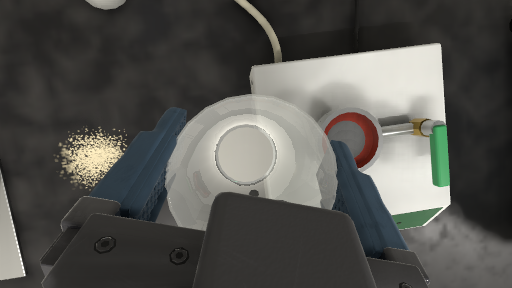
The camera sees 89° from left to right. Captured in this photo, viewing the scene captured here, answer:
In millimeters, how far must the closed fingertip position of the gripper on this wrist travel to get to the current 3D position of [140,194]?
81

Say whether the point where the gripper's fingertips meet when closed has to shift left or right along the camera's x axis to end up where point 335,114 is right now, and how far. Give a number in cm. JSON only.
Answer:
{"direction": "right", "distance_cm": 8.3}

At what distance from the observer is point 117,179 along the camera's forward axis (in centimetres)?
9.2

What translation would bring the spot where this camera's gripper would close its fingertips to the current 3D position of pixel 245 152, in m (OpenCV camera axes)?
(-0.009, 0.007, 0.067)

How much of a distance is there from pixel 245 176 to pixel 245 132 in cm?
3.8

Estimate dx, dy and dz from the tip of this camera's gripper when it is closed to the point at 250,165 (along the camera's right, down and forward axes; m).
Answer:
(-0.005, 0.019, 0.068)

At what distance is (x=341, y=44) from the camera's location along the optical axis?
0.394m

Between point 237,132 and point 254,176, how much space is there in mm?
41

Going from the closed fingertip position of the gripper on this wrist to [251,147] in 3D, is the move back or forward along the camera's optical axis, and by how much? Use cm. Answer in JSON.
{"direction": "forward", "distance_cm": 6.7}

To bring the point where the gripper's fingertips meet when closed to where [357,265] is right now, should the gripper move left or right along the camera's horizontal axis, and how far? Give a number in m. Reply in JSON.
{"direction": "right", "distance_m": 0.018}

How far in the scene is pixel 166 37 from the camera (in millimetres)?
375

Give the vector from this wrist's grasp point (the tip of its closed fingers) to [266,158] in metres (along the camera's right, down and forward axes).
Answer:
(0.009, 0.013, 0.069)

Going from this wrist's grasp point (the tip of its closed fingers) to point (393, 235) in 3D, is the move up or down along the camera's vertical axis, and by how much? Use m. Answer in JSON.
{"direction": "down", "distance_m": 0.035}

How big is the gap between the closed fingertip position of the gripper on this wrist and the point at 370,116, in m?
0.169

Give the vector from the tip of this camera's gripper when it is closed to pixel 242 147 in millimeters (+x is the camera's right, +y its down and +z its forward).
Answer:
(-12, 3, 66)

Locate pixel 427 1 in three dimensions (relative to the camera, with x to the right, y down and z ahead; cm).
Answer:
(26.2, -21.7, 39.6)

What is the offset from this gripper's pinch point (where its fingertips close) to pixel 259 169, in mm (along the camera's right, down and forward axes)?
(3, 22, 69)

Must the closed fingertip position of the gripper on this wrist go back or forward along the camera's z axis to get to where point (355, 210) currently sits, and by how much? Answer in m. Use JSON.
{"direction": "back", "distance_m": 0.050}

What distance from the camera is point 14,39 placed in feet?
1.186

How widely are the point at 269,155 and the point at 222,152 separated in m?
0.041
